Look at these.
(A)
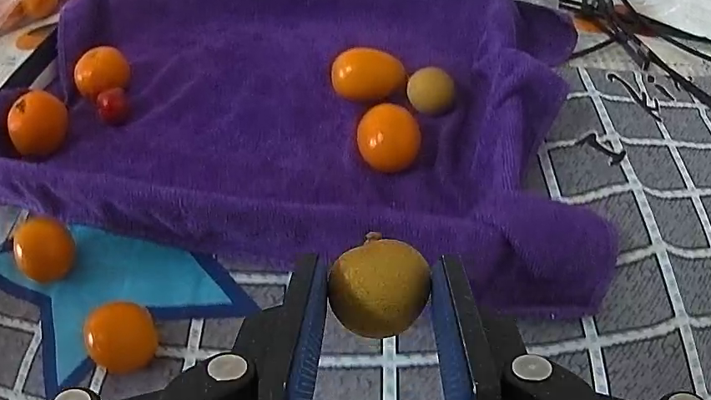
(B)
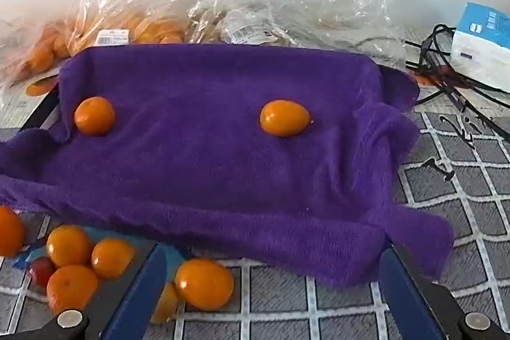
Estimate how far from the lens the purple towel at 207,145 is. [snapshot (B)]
0.303 meters
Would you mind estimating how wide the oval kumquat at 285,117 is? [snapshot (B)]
0.031 meters
